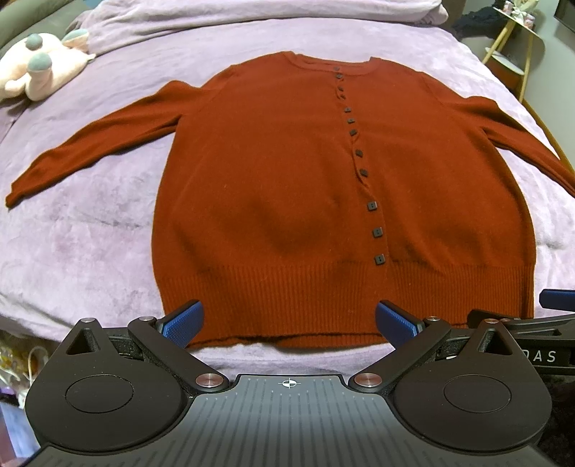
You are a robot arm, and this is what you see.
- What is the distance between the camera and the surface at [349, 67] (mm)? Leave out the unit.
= 438
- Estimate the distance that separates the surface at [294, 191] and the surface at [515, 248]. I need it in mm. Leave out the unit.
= 294
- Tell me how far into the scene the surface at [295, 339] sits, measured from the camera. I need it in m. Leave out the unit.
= 0.237
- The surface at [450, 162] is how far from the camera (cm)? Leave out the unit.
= 31.5
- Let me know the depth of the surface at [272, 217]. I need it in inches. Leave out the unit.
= 10.7
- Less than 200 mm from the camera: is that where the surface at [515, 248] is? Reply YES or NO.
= NO
